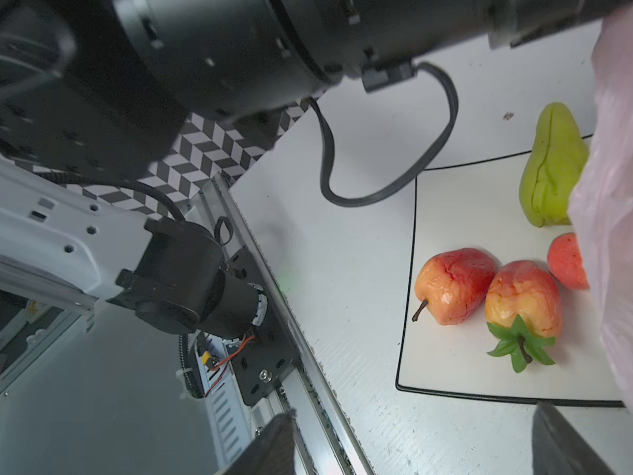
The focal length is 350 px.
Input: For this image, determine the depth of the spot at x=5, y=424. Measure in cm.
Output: 60.3 centimeters
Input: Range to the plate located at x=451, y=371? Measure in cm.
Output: 26.8 centimeters
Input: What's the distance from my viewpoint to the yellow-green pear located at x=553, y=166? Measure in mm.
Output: 227 millimeters
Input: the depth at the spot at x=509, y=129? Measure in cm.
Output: 33.1 centimeters
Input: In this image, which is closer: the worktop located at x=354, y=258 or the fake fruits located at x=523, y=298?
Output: The fake fruits
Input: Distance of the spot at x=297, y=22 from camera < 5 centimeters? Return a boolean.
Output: False
